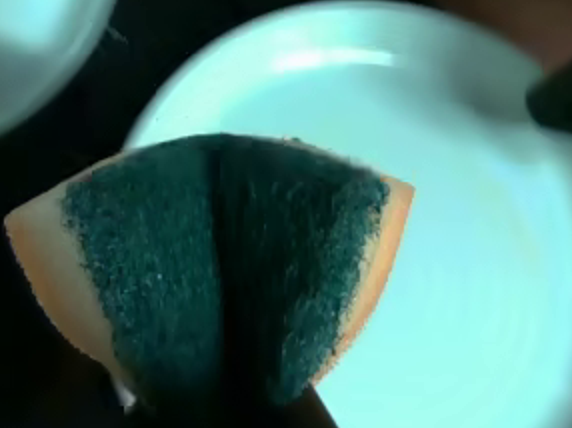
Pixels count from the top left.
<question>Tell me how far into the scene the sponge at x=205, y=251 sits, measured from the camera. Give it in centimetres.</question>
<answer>~7.8 cm</answer>
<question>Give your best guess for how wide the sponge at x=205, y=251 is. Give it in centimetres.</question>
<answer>~3.2 cm</answer>
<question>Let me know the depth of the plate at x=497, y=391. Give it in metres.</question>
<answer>~0.226 m</answer>
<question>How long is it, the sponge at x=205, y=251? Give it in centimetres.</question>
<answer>~4.6 cm</answer>
